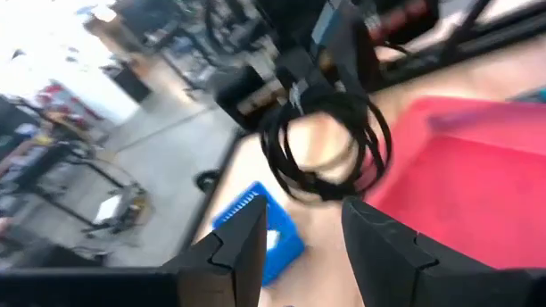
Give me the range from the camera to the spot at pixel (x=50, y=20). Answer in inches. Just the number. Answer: 162
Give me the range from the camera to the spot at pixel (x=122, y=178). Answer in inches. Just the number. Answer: 137
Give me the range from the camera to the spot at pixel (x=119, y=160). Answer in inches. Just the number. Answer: 176
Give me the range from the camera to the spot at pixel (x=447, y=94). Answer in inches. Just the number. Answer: 18
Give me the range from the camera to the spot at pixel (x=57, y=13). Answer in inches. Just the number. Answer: 162
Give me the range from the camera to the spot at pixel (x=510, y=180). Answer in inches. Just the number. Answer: 13
